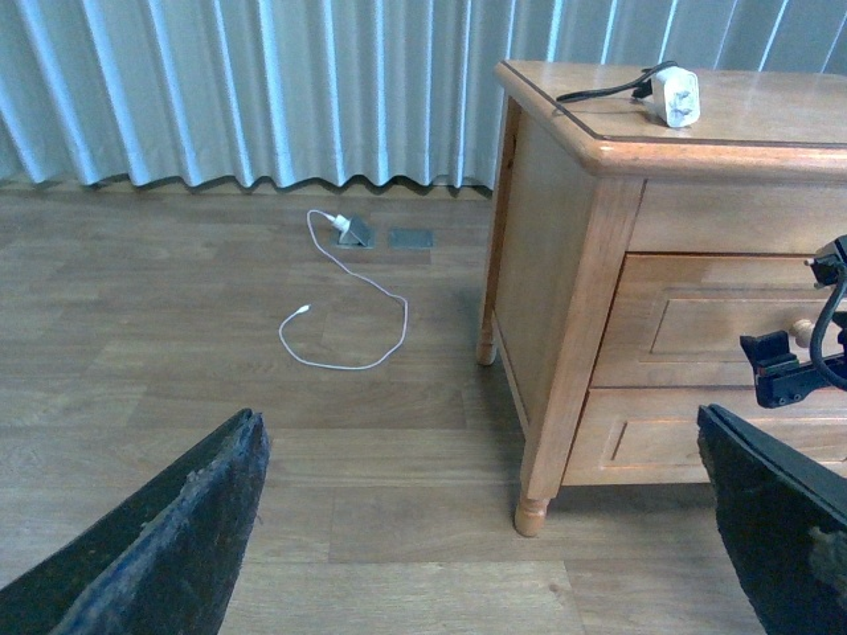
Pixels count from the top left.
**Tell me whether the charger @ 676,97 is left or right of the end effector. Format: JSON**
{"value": "right"}

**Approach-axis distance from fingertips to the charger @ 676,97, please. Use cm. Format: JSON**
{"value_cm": 35.6}

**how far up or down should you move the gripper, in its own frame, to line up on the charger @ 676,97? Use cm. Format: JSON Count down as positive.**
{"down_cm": -2.0}

